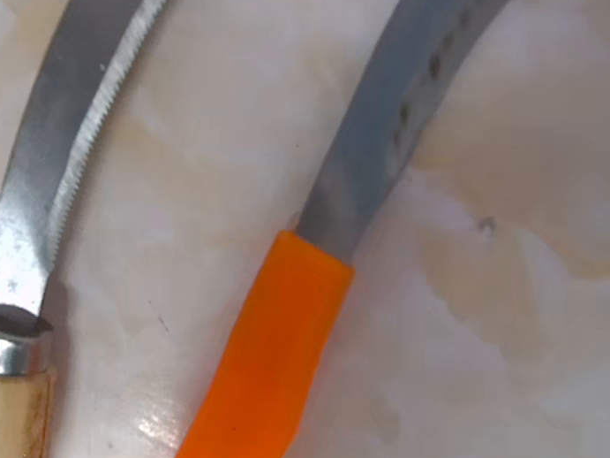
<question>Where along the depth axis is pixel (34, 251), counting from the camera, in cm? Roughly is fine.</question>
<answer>11 cm</answer>
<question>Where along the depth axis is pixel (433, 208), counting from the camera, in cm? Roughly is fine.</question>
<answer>12 cm</answer>
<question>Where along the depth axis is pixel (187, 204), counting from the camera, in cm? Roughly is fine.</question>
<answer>12 cm</answer>
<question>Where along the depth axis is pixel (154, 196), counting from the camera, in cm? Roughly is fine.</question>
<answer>12 cm</answer>
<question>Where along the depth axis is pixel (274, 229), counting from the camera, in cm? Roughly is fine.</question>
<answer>12 cm</answer>
